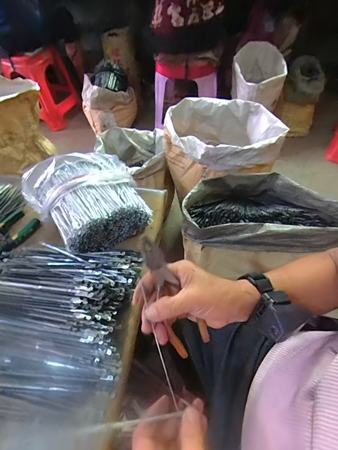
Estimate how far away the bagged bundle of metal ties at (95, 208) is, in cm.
49.5
